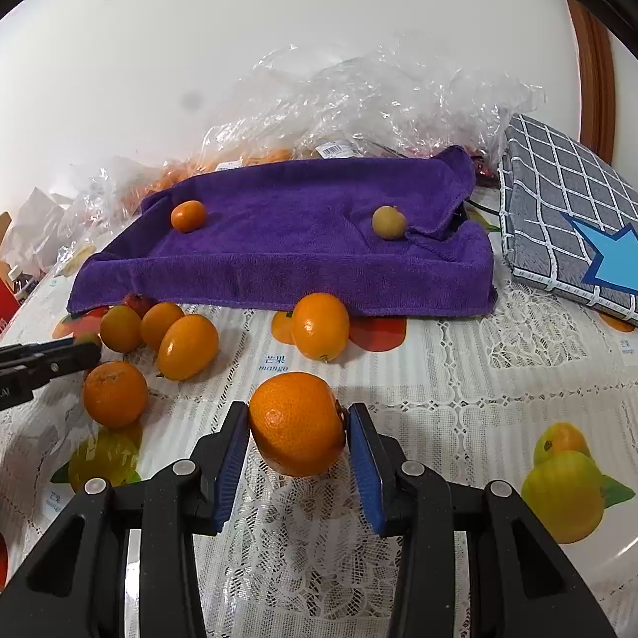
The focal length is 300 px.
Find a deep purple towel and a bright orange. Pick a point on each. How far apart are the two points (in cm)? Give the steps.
Deep purple towel: at (288, 231), depth ≈ 26.2 cm
Bright orange: at (296, 424), depth ≈ 10.1 cm
Difference in the image plane ≈ 12.4 cm
Depth difference = 26.2 - 10.1 = 16.1 cm
Distance = √(difference in the image plane² + depth difference²) = √(12.4² + 16.1²) = 20.3 cm
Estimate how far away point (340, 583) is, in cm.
8.6
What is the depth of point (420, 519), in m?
0.056
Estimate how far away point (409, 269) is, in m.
0.152
